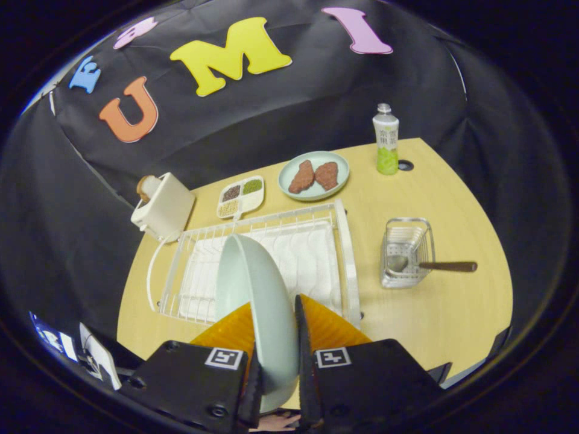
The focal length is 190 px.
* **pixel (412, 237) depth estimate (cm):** 29.8
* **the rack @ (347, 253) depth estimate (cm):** 25.9
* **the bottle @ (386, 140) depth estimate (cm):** 37.6
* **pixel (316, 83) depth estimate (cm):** 49.7
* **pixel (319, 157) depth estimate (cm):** 61.3
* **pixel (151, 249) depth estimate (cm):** 64.7
